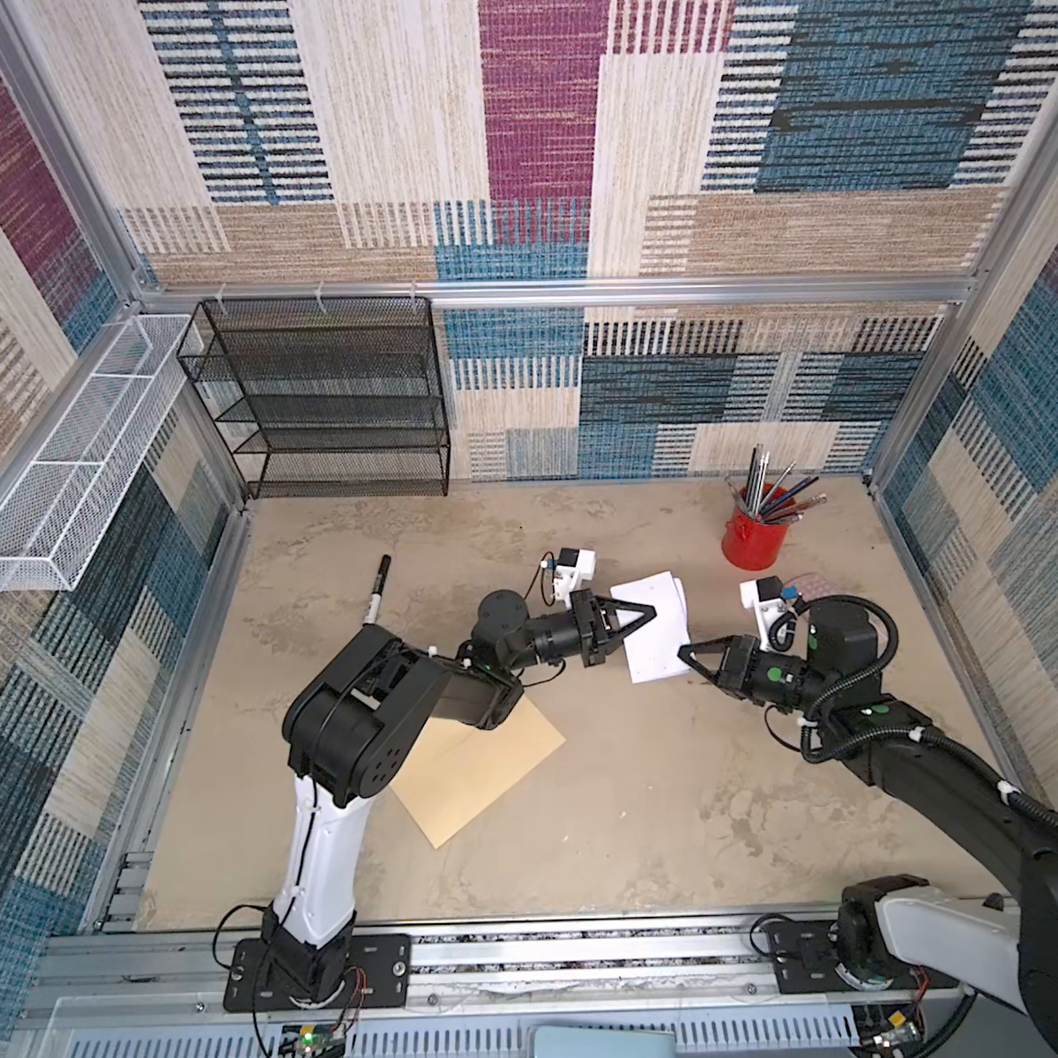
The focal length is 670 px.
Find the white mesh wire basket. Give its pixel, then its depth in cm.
(48, 527), 71.5 cm
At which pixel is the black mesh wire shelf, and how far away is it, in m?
(306, 390), 1.109 m
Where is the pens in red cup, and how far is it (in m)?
(771, 499), 1.068 m
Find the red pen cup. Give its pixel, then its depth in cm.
(750, 541), 106.6 cm
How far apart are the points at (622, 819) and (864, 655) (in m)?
0.377
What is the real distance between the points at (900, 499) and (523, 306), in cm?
75.8
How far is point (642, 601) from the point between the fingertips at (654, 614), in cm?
2.2
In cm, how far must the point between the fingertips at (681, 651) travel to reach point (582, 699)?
18.8
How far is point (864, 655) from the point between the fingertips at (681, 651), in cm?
22.7
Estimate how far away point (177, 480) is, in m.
1.068
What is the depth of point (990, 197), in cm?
87.7
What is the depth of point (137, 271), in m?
0.917
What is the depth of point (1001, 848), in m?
0.486
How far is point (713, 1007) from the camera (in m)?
0.739
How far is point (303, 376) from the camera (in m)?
1.086
